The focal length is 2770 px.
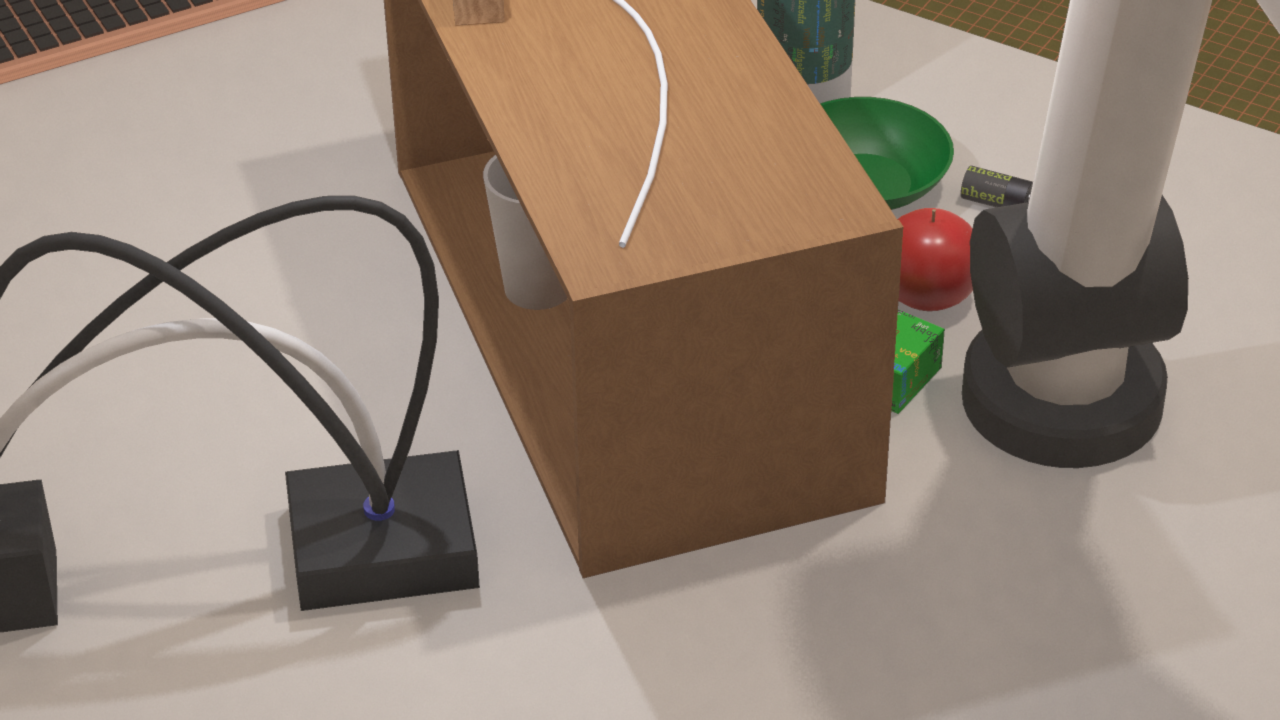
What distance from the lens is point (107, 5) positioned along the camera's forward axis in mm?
2286

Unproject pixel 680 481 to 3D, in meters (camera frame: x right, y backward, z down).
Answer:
(0.026, -1.778, 0.078)

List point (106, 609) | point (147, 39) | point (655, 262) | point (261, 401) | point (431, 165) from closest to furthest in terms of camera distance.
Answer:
point (655, 262) < point (106, 609) < point (261, 401) < point (431, 165) < point (147, 39)

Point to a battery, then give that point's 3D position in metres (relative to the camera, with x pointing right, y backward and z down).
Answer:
(994,188), at (0.266, -2.079, -0.129)

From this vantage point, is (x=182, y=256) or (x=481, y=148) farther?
(x=481, y=148)

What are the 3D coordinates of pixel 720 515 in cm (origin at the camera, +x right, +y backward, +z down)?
(5.3, -181.0, 10.1)

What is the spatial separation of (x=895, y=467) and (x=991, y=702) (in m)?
0.218

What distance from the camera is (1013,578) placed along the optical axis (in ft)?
5.909

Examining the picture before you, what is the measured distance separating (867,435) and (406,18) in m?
0.497

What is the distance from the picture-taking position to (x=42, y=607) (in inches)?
69.44

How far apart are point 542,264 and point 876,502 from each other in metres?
0.302

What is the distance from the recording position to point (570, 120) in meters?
1.789

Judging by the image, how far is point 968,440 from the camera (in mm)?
1901

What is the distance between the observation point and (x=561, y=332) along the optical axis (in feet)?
6.498

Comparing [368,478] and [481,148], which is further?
[481,148]

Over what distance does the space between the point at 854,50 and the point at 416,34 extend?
1.298ft

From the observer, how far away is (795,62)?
2.139m

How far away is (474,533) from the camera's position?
6.030ft
